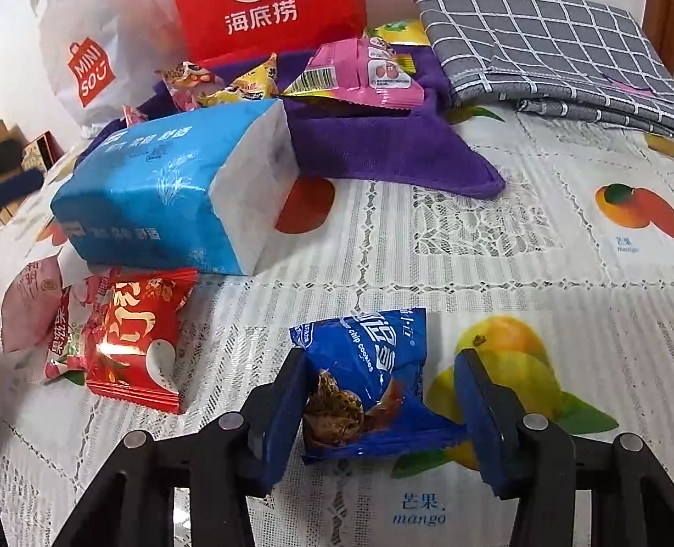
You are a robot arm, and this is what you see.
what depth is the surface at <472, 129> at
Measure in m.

0.224 m.

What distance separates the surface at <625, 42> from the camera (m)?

0.239 m.

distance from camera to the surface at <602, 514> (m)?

0.043 m.

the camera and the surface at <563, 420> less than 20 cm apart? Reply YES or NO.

YES.

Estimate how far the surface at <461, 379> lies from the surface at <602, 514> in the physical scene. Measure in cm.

6.5 cm.

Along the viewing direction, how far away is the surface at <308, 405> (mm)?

108 mm.

